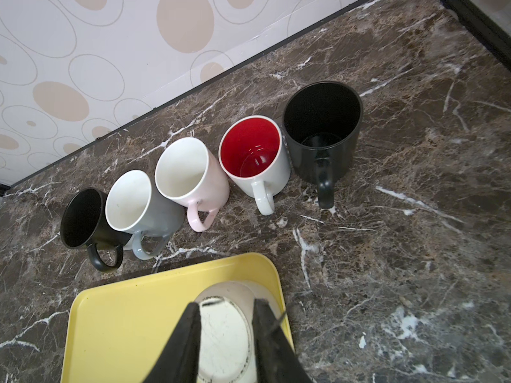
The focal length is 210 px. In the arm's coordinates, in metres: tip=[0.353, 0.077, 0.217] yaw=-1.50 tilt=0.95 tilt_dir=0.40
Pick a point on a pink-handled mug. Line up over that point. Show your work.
Pink-handled mug: pixel (190, 174)
Going straight down, the gripper lands at: (292, 297)
Gap right in the picture ≈ -0.123 m
Gap up in the picture ≈ 0.160 m
Picture right, in the arm's axes = (cos(yaw), sin(yaw)) = (cos(-1.50), sin(-1.50)) = (0.071, -0.997)
Picture up, in the arm's axes = (-sin(yaw), cos(yaw)) = (0.997, 0.071)
Move = gap right × picture right + gap up × picture up = -0.123 × (0.071, -0.997) + 0.160 × (0.997, 0.071) = (0.151, 0.134) m
Target = tip + move = (0.353, 0.077) + (0.151, 0.134) = (0.504, 0.211) m
Distance to move = √(0.151² + 0.134²) = 0.202 m
Lined up before the move (within 0.02 m)? 0.202 ≥ 0.02, so no
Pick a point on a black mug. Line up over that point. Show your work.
Black mug: pixel (81, 213)
Going straight down, the gripper lands at: (292, 297)
Gap right in the picture ≈ -0.314 m
Gap up in the picture ≈ 0.120 m
Picture right, in the arm's axes = (cos(yaw), sin(yaw)) = (cos(-1.50), sin(-1.50)) = (0.071, -0.997)
Picture up, in the arm's axes = (-sin(yaw), cos(yaw)) = (0.997, 0.071)
Move = gap right × picture right + gap up × picture up = -0.314 × (0.071, -0.997) + 0.120 × (0.997, 0.071) = (0.097, 0.322) m
Target = tip + move = (0.353, 0.077) + (0.097, 0.322) = (0.450, 0.399) m
Distance to move = √(0.097² + 0.322²) = 0.336 m
Lined up before the move (within 0.02 m)? 0.336 ≥ 0.02, so no
